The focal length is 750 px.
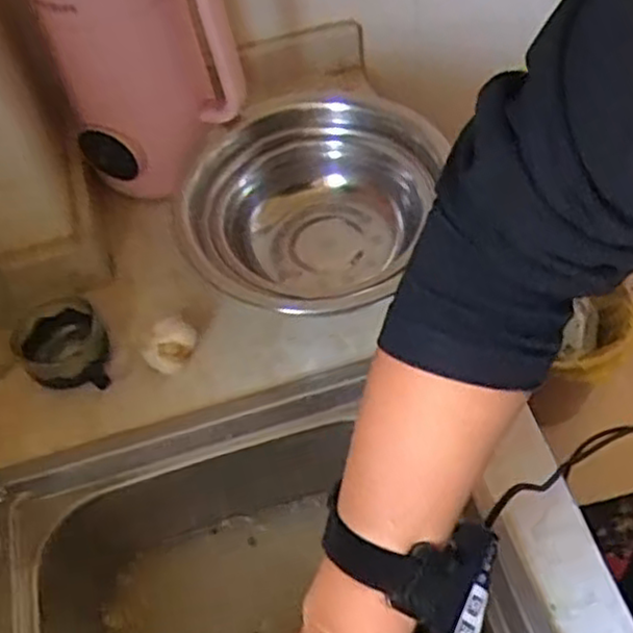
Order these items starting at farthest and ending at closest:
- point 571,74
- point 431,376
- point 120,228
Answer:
1. point 120,228
2. point 431,376
3. point 571,74

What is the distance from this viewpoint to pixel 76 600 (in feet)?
2.304

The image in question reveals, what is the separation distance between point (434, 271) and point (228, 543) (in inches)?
19.03

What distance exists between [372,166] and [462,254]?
43.0cm

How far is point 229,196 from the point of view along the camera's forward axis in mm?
747

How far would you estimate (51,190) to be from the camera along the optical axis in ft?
2.274

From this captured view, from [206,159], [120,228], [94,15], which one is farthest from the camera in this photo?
[120,228]

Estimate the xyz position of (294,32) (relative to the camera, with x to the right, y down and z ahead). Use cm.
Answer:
(-2.7, -34.1, 89.3)

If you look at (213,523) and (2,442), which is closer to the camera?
(2,442)

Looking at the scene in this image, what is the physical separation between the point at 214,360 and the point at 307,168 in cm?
22.7

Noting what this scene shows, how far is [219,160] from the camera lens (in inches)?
29.26

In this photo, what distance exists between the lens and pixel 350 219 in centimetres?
77.2

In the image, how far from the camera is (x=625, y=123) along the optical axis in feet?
0.899

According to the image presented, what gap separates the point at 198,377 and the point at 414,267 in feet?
1.141

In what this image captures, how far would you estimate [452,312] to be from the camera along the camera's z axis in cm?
36.0

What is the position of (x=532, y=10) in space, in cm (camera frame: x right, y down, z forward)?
(27.9, -39.5, 94.7)

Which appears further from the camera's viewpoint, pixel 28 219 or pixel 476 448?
pixel 28 219

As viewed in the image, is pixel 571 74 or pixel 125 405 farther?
pixel 125 405

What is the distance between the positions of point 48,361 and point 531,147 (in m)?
0.485

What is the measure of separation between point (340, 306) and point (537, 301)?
0.282 m

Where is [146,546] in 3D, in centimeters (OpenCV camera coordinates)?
(-15.9, 21.5, 72.2)

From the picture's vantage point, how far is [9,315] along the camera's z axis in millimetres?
699

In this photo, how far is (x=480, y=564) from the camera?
424mm
